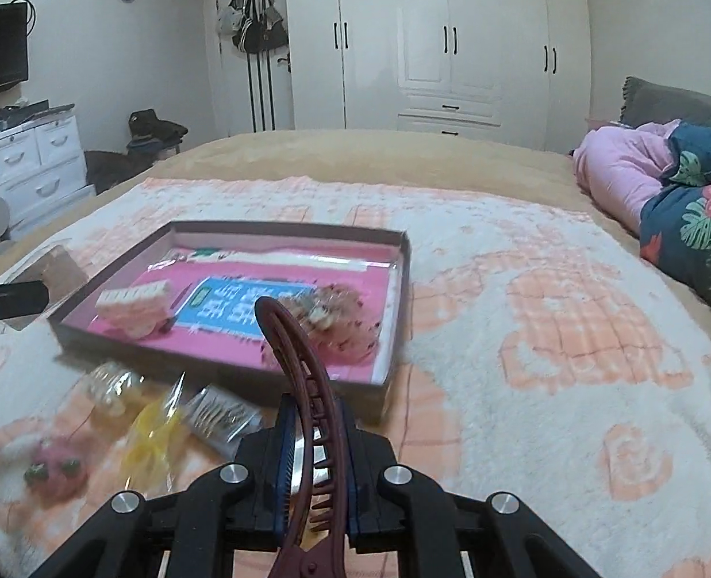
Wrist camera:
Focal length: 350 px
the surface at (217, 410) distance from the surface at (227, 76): 361.2 cm
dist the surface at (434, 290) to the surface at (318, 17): 273.4 cm
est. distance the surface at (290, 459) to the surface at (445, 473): 13.3 cm
